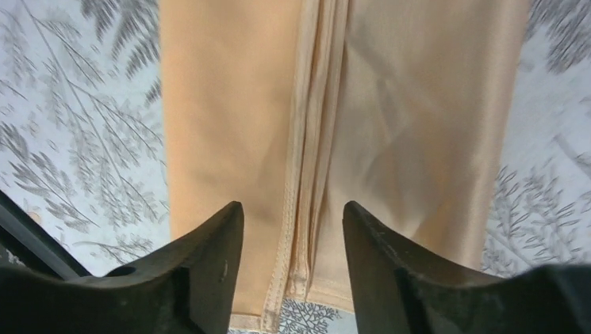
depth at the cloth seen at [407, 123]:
15.4 cm
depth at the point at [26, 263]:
24.9 cm
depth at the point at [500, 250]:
15.7 cm
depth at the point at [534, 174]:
14.6 cm
